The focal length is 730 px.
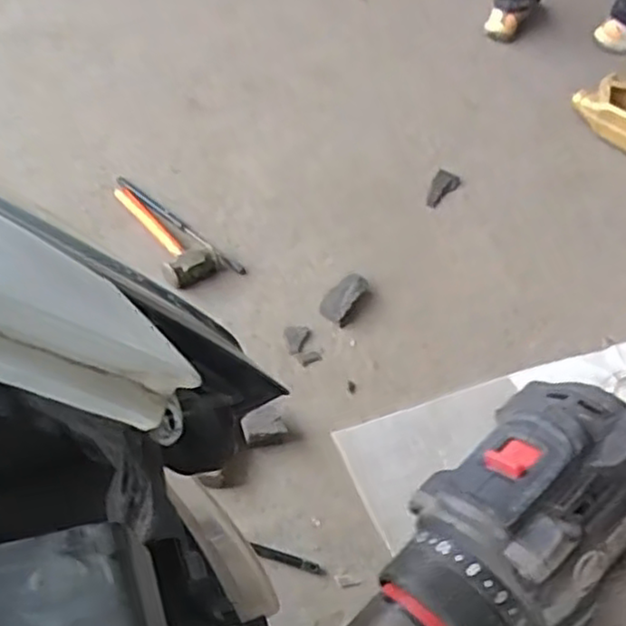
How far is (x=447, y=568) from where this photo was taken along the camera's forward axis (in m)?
0.220

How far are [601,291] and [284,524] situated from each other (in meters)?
0.874

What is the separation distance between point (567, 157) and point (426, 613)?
1.845m

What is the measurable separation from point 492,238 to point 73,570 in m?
1.577

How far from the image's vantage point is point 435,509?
0.237 m

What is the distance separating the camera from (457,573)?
8.59 inches

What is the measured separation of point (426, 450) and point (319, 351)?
276mm

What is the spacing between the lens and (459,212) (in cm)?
170.8

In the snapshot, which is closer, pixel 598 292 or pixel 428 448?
pixel 428 448

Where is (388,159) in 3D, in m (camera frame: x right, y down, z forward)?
(0.179, -0.362, 1.804)

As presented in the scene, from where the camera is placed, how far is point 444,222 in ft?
5.486

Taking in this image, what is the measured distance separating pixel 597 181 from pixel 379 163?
0.533 metres

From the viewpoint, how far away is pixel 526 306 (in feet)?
5.010

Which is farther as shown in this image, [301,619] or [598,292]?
[598,292]

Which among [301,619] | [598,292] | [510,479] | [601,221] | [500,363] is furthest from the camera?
[601,221]

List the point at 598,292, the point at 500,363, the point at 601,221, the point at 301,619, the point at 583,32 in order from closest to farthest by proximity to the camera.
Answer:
the point at 301,619
the point at 500,363
the point at 598,292
the point at 601,221
the point at 583,32

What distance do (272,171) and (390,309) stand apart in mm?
468

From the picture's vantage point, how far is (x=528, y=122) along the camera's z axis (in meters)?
1.974

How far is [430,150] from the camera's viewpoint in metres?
1.880

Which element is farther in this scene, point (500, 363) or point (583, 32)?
point (583, 32)

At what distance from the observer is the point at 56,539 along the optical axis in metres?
0.182

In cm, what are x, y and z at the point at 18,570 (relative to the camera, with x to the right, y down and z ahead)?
(-7.4, 6.4, 17.5)

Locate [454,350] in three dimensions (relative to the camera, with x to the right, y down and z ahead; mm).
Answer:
(267, 72, 1385)
